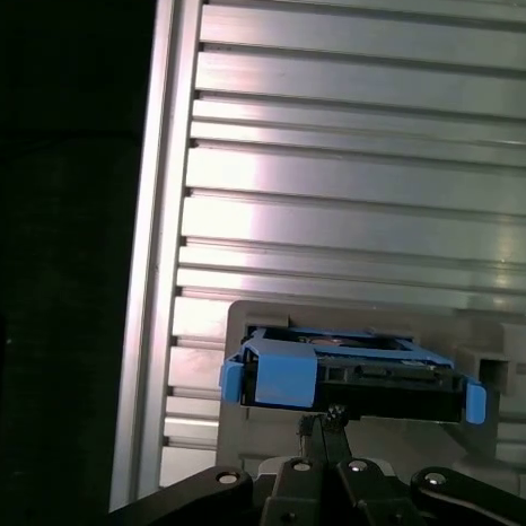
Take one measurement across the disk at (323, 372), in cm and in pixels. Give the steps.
Actual span ≈ 11.4 cm
Endpoints: (225, 363), (485, 387)
Span in the image = sqrt((485 - 225)^2 + (387 - 363)^2) = 261 px
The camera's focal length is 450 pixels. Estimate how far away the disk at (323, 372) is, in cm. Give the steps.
Depth = focal length * actual span / span in the image = 450 * 11.4 / 261 = 19.7 cm
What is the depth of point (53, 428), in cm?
114.0
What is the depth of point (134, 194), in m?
1.162
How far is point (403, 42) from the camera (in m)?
0.362
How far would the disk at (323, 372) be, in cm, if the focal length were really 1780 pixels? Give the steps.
Depth = focal length * actual span / span in the image = 1780 * 11.4 / 261 = 77.7 cm
